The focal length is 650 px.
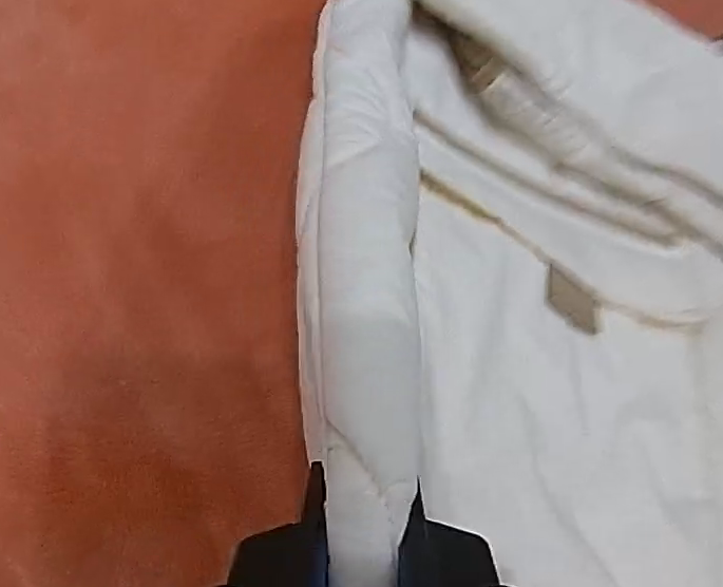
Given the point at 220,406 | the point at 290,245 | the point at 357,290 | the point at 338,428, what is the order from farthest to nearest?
the point at 290,245, the point at 220,406, the point at 357,290, the point at 338,428

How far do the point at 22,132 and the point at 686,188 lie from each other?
0.962 ft

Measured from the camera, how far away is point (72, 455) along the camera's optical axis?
154 mm

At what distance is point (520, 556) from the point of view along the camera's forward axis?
0.171 metres

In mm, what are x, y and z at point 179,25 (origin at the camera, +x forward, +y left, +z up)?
(258, 78, 116)

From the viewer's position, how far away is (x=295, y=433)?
0.603 ft

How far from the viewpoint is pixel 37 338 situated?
0.166 metres

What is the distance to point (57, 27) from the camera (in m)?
0.230

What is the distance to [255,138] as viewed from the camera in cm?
24.0

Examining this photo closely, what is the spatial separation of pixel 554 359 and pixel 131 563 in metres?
0.152

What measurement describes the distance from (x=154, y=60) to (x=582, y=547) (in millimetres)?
235

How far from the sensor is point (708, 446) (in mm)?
229

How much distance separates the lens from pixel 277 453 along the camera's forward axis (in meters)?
0.178

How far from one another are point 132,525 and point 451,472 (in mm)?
87

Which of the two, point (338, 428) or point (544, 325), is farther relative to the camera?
point (544, 325)

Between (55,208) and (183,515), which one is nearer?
(183,515)

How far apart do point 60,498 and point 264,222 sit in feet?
0.376

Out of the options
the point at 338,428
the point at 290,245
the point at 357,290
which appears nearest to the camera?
the point at 338,428

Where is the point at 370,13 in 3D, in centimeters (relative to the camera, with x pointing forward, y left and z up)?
(23.1, -0.4, 10.6)

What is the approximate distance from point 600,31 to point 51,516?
0.333 meters

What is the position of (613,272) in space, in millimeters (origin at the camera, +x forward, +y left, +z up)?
(256, -104, 9)

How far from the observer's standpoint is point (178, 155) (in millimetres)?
220

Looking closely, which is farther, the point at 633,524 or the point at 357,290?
the point at 633,524
